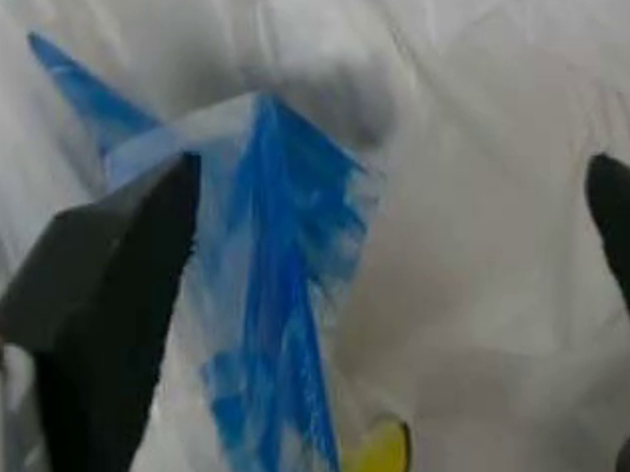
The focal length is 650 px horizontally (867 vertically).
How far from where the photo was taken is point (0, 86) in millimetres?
202

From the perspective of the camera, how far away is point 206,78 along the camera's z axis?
0.231 meters

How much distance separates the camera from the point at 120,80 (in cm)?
21.9

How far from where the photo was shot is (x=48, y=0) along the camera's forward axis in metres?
0.202

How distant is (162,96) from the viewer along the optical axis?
22.6 cm

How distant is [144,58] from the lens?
22.2 centimetres
